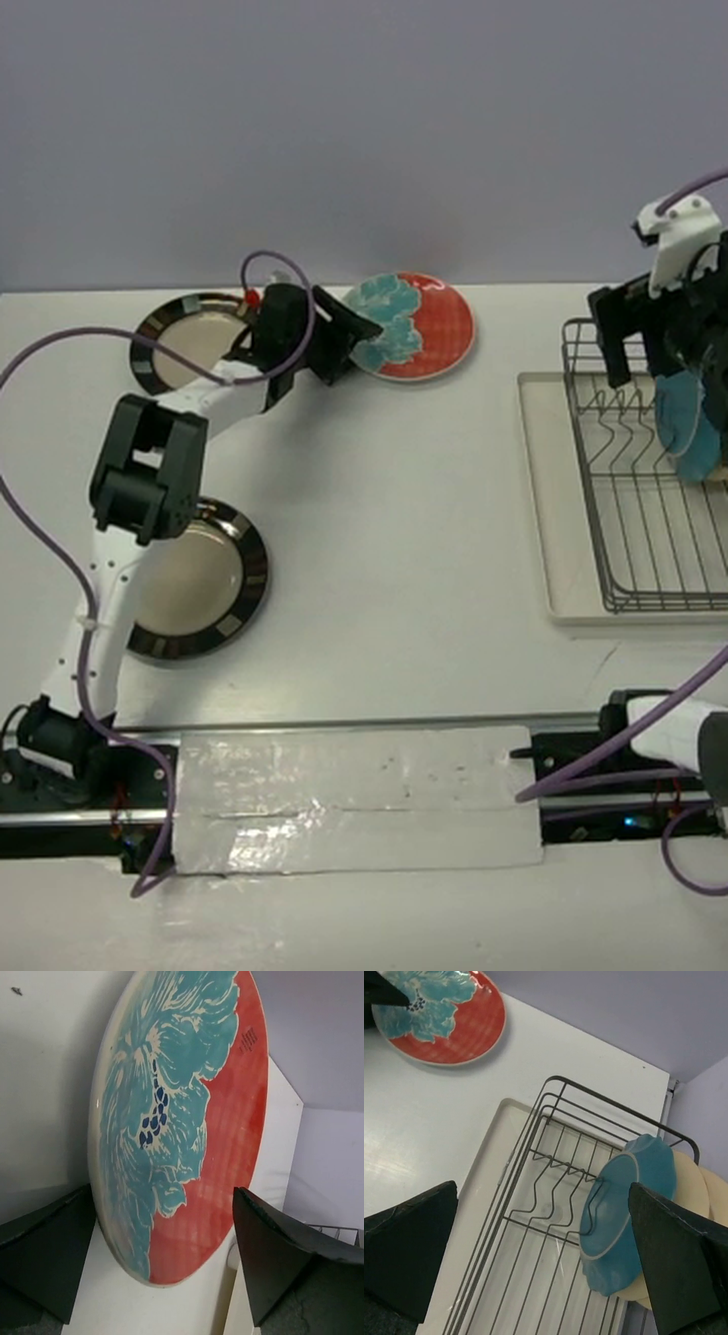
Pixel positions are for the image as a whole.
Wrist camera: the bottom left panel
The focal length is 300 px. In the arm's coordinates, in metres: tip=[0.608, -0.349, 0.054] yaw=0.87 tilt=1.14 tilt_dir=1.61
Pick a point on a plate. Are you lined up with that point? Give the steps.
Plate: pixel (184, 1122)
Going straight down, the gripper lands at: (138, 1184)
Error right in the picture ≈ 0.050 m
Error up in the picture ≈ 0.028 m
Picture right, in the arm's axes = (cos(yaw), sin(yaw)) = (cos(0.87), sin(0.87)) = (0.645, 0.764)
Picture up, in the arm's axes = (-sin(yaw), cos(yaw)) = (-0.764, 0.645)
Move = error right × picture right + error up × picture up = 0.050 × (0.645, 0.764) + 0.028 × (-0.764, 0.645) = (0.011, 0.056) m
Target = tip + move = (0.608, -0.349) + (0.011, 0.056) = (0.619, -0.293) m
Length of the move = √(0.011² + 0.056²) = 0.057 m
Lined up (within 0.02 m)? 0.057 ≥ 0.02, so no
